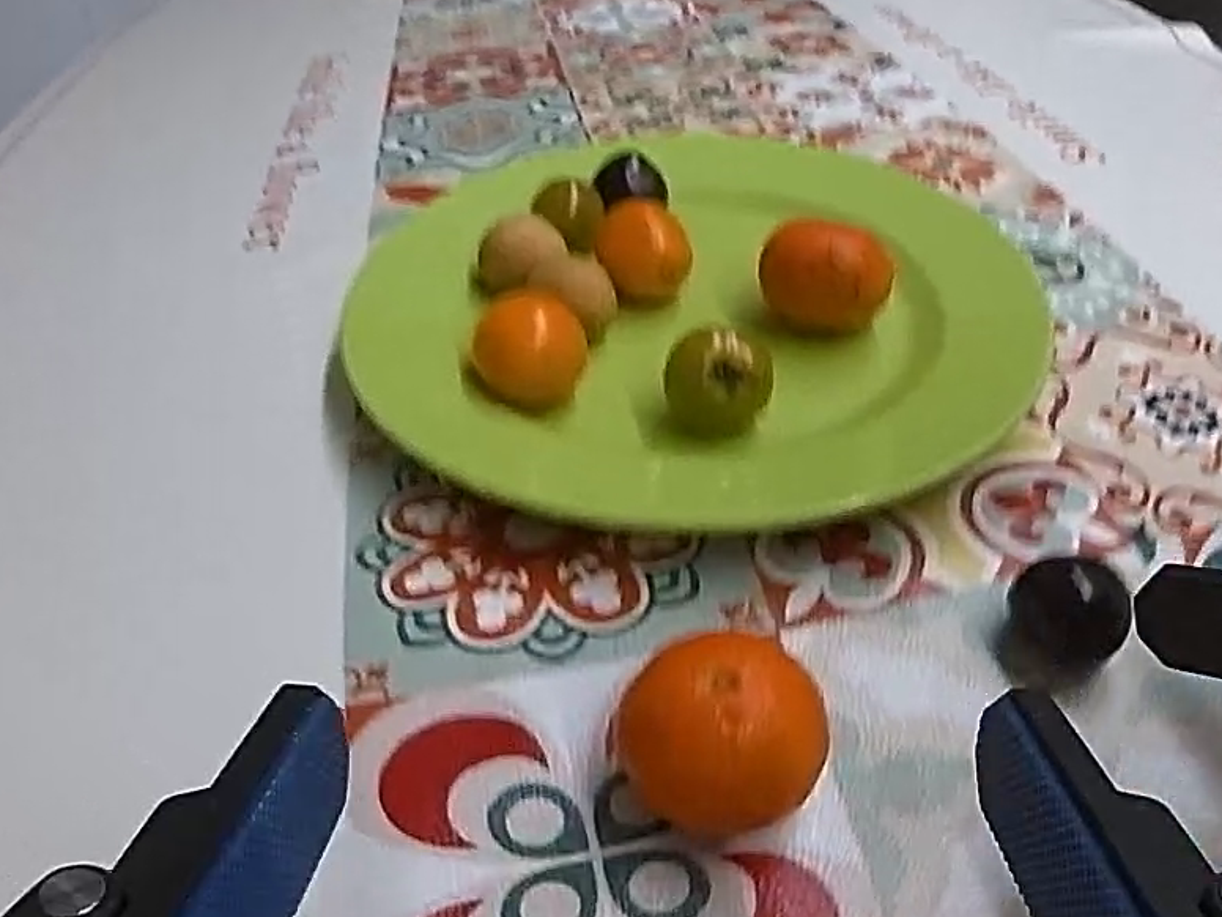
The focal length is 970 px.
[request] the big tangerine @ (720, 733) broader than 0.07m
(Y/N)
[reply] N
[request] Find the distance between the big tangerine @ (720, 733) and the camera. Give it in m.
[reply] ~0.160m
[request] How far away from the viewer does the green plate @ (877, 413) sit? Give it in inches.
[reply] ~10.1in
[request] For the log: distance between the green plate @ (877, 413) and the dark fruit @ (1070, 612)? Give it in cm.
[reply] ~8.3cm
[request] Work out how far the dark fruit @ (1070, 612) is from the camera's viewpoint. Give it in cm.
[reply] ~19.1cm
